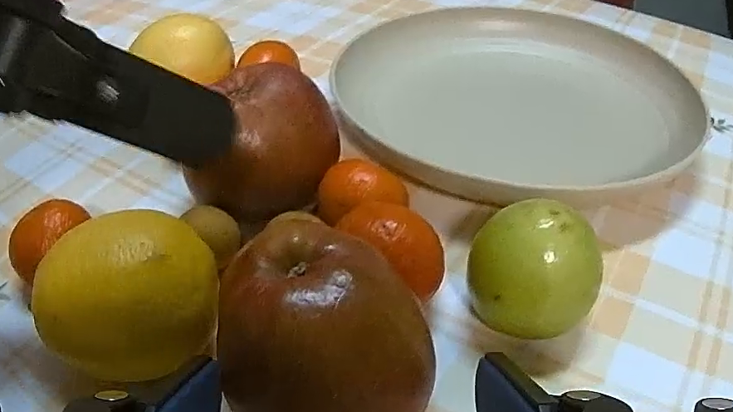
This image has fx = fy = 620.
Would the part of the beige plate at (518, 101) survive a crop that discards the left half of the image?
yes
If only the right half of the picture were kept, would the green apple be cropped out?
no
